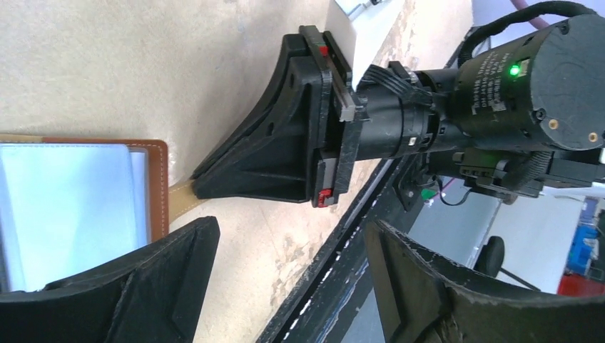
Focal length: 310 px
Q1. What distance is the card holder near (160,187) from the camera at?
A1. ~7.0 in

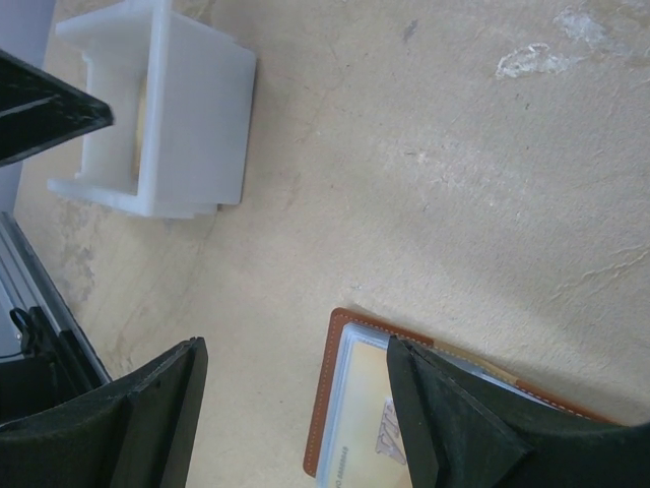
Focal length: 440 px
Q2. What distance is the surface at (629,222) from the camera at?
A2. ~6.8 in

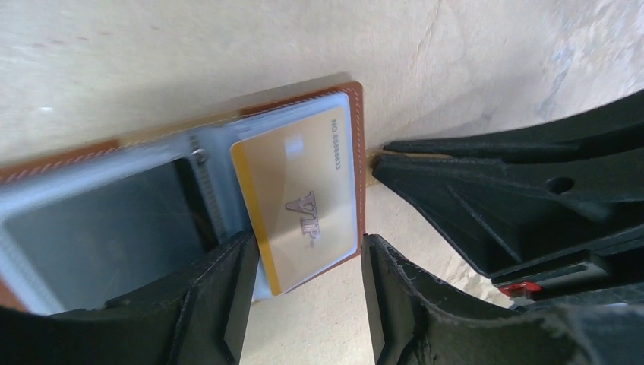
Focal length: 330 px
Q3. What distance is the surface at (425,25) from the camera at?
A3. ~6.5 in

